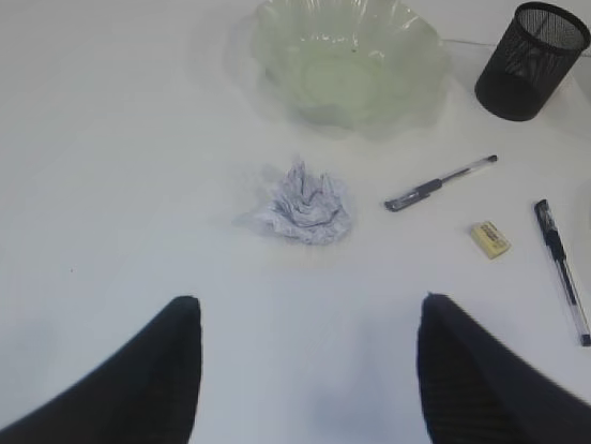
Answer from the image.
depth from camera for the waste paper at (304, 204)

about 461 mm

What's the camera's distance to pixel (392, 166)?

about 528 mm

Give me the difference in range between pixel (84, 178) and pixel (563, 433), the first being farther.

about 394 mm

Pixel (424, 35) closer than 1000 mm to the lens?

yes

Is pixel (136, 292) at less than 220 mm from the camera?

no

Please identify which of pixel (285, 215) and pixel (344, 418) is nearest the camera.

pixel (344, 418)

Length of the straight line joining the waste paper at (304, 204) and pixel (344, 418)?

about 175 mm

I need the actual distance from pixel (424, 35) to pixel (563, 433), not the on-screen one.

about 561 mm

